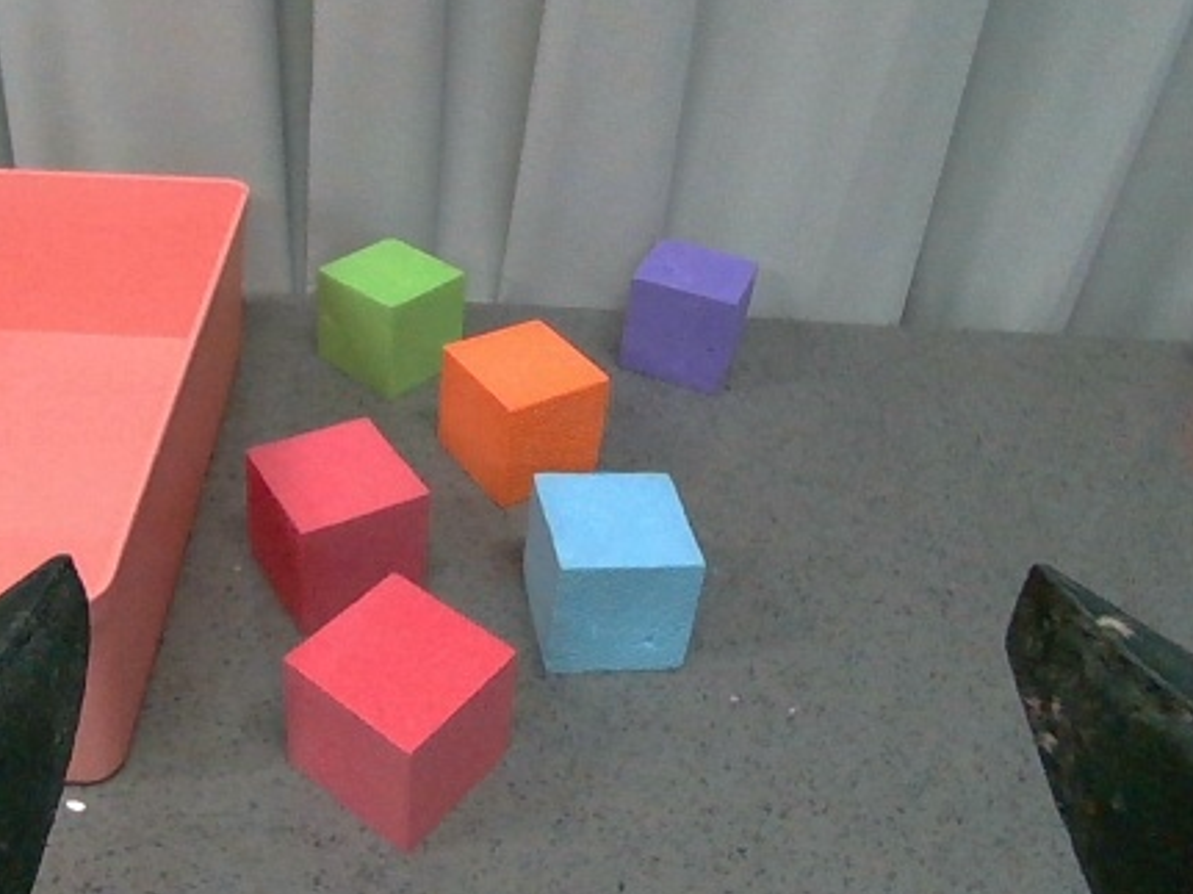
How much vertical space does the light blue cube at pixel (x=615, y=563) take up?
62 millimetres
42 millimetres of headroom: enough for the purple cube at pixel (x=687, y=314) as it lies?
no
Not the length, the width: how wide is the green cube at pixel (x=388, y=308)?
81 millimetres
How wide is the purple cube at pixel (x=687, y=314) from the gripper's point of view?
66 millimetres
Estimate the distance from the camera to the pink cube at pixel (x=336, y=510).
450 millimetres
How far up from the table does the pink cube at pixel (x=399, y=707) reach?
57 millimetres
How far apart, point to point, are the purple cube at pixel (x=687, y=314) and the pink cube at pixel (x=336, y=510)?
274 millimetres
